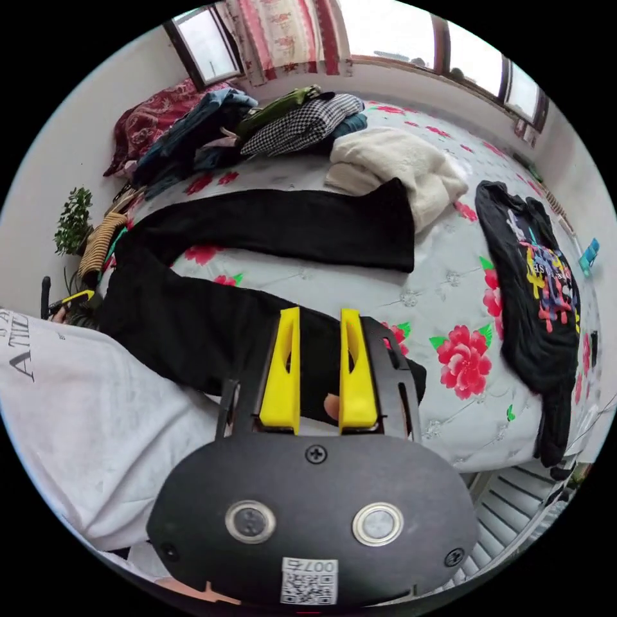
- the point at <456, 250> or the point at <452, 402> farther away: the point at <456, 250>
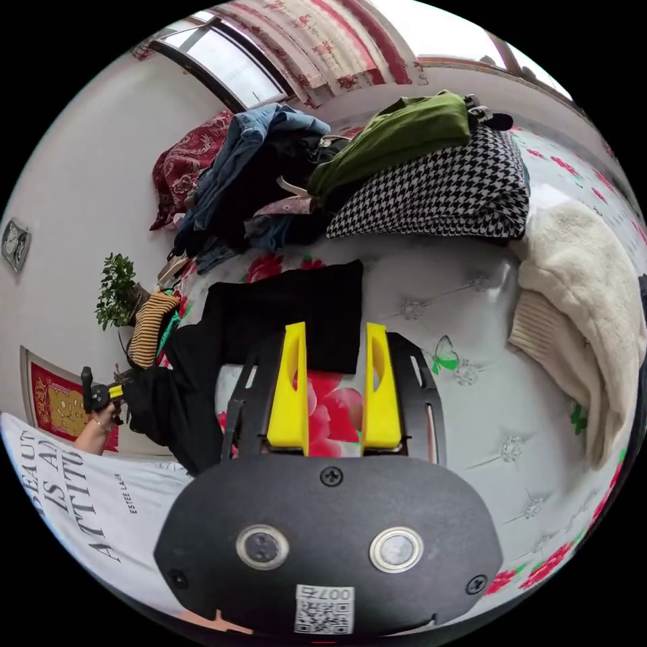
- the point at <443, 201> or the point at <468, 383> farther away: the point at <468, 383>
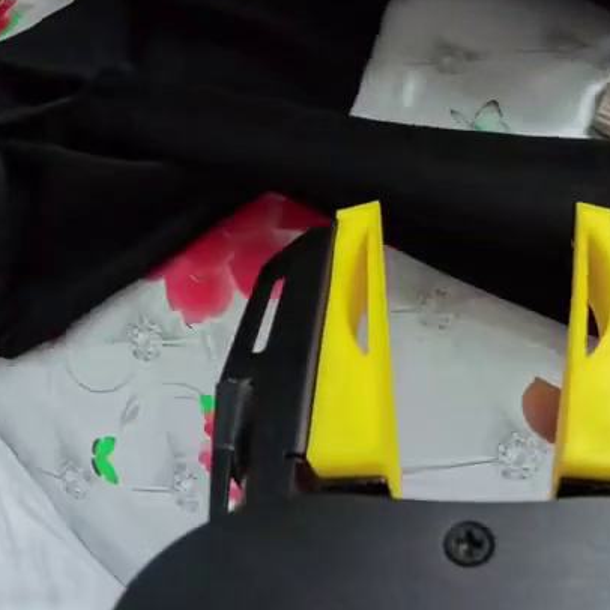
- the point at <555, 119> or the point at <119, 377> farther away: the point at <119, 377>
